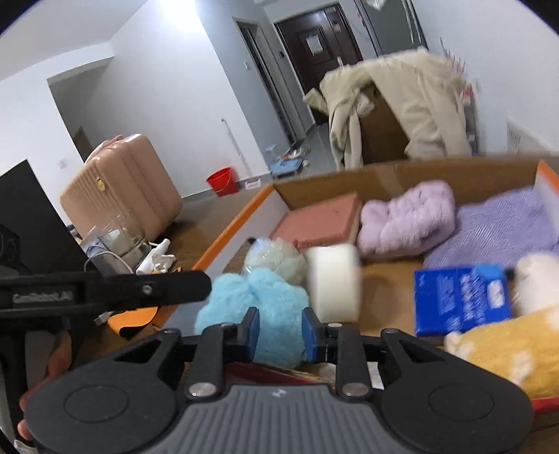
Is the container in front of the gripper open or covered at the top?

Open at the top.

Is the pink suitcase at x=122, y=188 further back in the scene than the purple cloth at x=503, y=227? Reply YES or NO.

YES

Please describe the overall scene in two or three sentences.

A black gripper is positioned in front of a container holding assorted items, including rolled and crumpled soft materials in several colours. Behind it is an indoor room with pale walls, a doorway and a cream garment draped over a piece of furniture. Further items are visible on a surface to the left.

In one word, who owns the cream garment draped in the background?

Unknown

